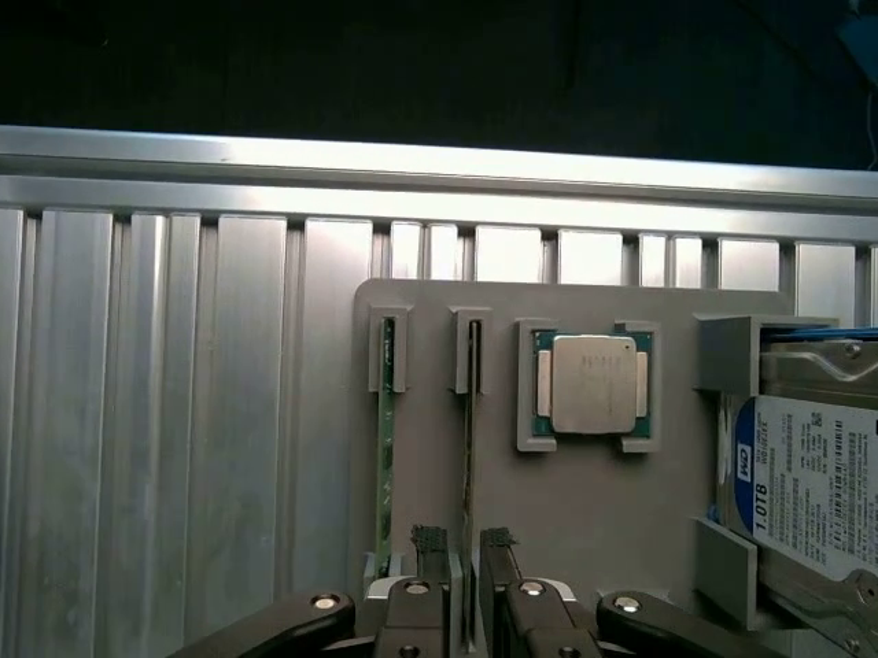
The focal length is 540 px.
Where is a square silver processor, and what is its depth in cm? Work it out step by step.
Pixel: (593, 366)
Edge pixels: (594, 336), (594, 433)
Apparent span = 433 - 336 = 97 px
Actual span: about 4.2 cm
Distance from the camera = focal length * actual span / apparent span = 540 * 4.2 / 97 = 23.4 cm
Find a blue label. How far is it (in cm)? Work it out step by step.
Pixel: (745, 425)
Edge pixels: (742, 521), (745, 403)
Apparent span = sqrt((745 - 742)^2 + (521 - 403)^2) = 118 px
Actual span: about 5.0 cm
Distance from the camera = focal length * actual span / apparent span = 540 * 5.0 / 118 = 22.9 cm
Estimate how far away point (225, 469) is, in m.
0.246
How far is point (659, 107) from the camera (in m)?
1.123
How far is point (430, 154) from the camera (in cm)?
25.6
